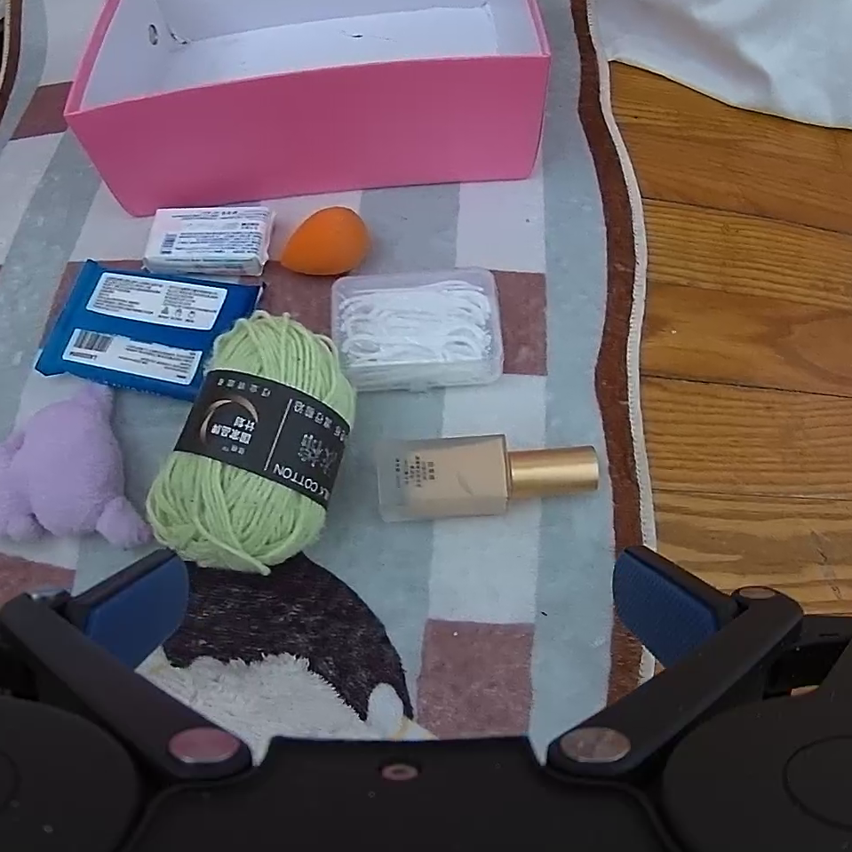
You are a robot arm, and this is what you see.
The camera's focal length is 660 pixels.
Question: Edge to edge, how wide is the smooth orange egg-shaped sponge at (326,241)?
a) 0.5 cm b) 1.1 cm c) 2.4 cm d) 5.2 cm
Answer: d

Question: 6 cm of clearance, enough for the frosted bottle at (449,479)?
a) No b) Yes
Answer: b

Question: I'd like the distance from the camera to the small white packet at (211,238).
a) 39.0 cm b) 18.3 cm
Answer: a

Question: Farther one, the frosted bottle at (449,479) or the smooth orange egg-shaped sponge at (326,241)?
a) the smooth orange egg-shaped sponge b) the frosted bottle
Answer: a

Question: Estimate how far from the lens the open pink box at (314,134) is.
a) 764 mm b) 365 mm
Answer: b

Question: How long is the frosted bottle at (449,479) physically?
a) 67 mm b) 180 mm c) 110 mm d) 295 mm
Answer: c

